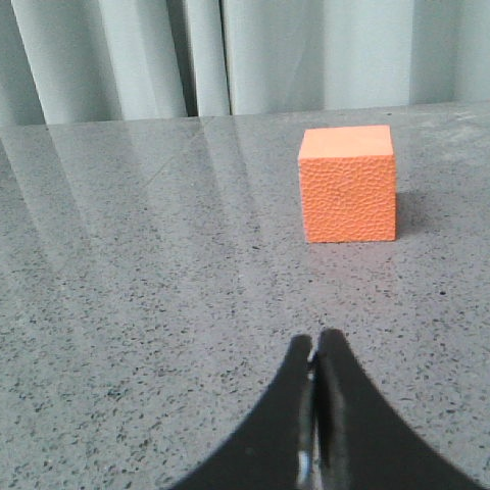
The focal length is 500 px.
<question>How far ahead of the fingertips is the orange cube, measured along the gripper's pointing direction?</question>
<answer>Still 20.0 cm.</answer>
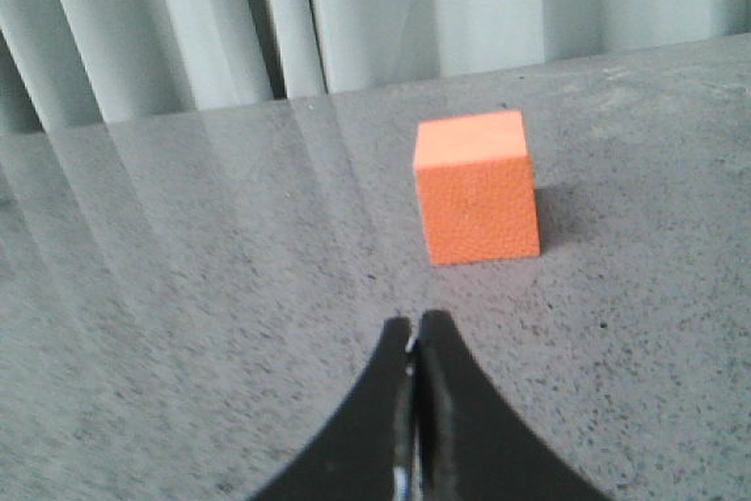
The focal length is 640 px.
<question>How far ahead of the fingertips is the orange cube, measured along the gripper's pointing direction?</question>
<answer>Still 20.5 cm.</answer>
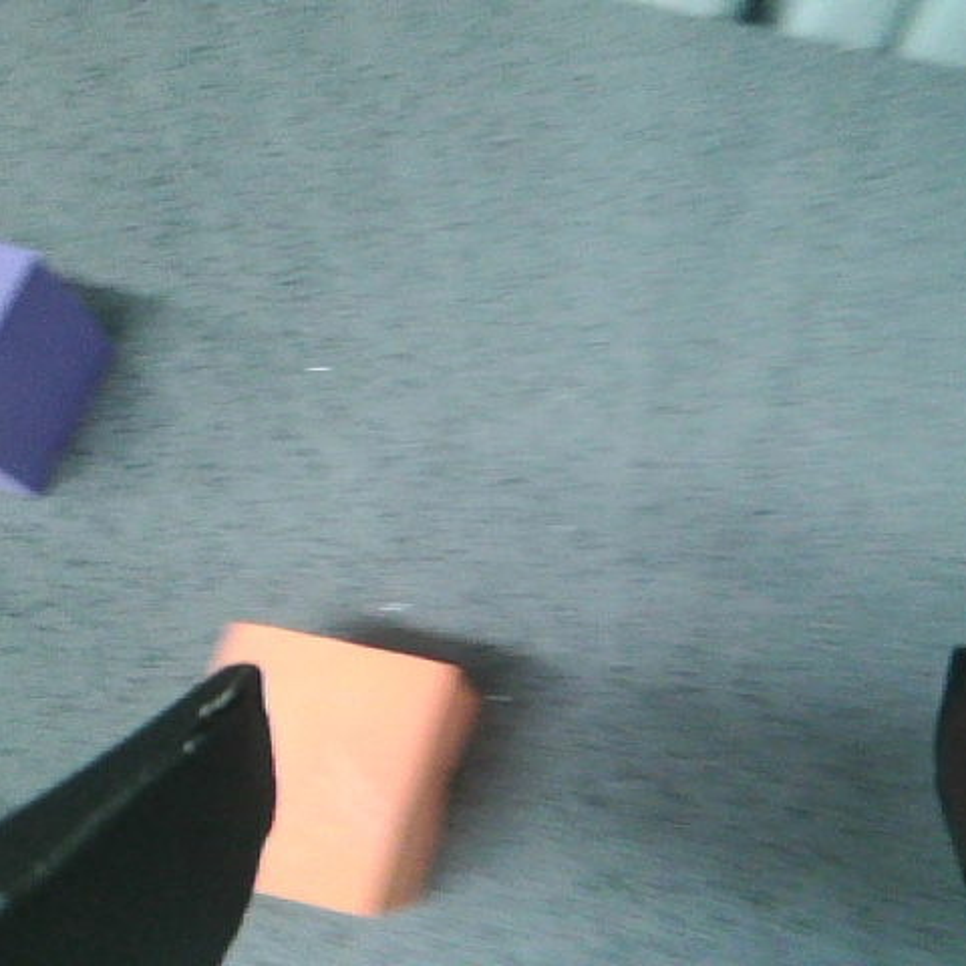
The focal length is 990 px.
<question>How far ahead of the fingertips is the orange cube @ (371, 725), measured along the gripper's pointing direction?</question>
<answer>Still 11.3 cm.</answer>
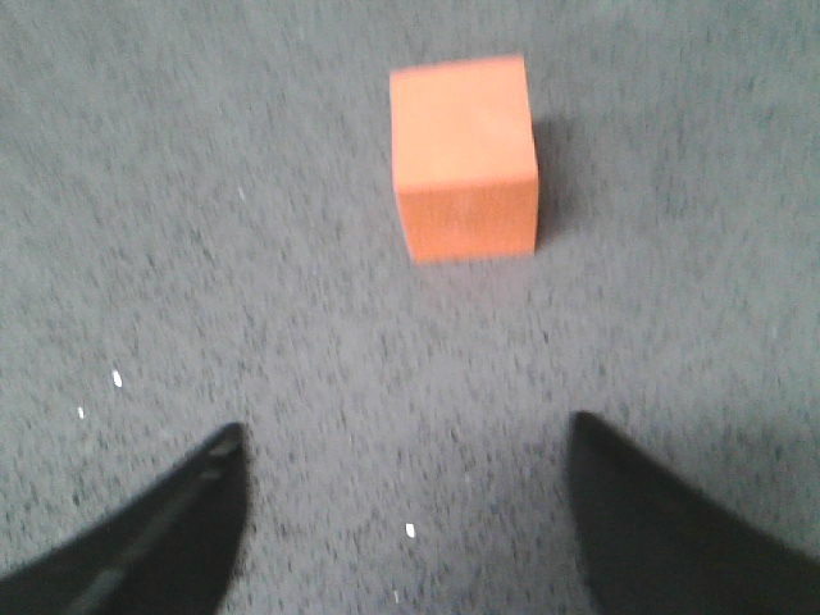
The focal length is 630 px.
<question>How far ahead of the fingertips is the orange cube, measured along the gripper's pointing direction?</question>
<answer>Still 15.9 cm.</answer>
